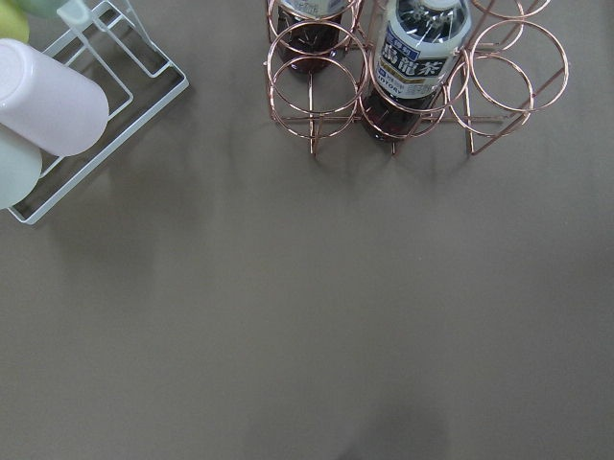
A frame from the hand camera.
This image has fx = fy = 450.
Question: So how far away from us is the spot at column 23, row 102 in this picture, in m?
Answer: Somewhere near 0.315m.

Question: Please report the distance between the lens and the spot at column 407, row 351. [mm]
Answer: The depth is 455mm.

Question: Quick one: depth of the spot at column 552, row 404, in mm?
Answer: Its depth is about 453mm.

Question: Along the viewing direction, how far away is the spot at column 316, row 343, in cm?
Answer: Looks like 45.3cm.

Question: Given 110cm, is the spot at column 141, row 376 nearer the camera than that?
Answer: yes

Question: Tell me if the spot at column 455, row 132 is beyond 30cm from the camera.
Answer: yes

